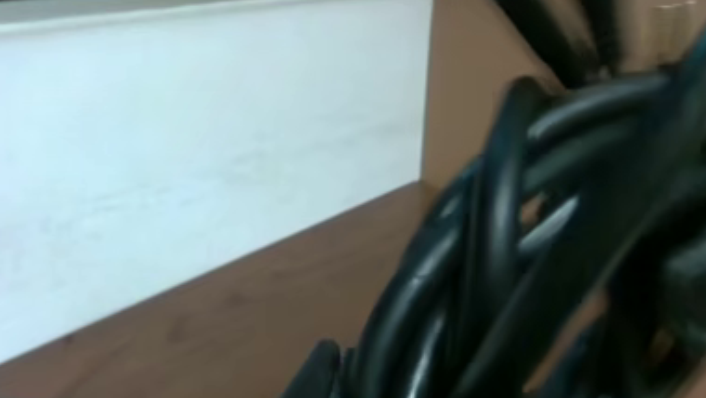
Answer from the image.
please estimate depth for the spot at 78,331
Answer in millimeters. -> Roughly 758 millimeters.
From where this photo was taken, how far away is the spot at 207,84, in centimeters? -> Roughly 78.1 centimeters from the viewpoint.
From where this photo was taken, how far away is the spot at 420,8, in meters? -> About 1.021 meters from the camera.
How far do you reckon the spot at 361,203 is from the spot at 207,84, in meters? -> Best guess: 0.380 meters.
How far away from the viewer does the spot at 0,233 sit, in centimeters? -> Somewhere near 66.8 centimeters.
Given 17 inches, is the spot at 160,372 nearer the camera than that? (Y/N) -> N
